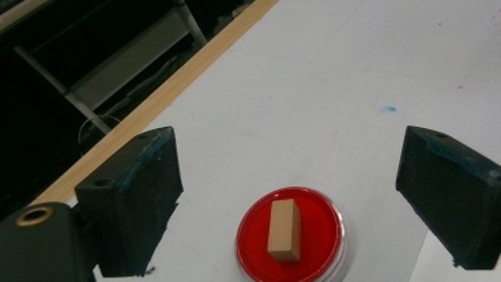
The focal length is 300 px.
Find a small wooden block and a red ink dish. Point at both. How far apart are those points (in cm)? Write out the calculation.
Small wooden block: pixel (285, 218), depth ~ 19.0 cm
Red ink dish: pixel (289, 281), depth ~ 18.8 cm
Difference in the image plane ~ 4.0 cm
Depth difference = 19.0 - 18.8 = 0.2 cm
Total distance = sqrt(difference in the image plane**2 + depth difference**2) = sqrt(4.0**2 + 0.2**2) = 4.0 cm
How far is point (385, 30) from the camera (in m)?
0.34
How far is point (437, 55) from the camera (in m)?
0.28
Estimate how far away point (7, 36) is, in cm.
111.4
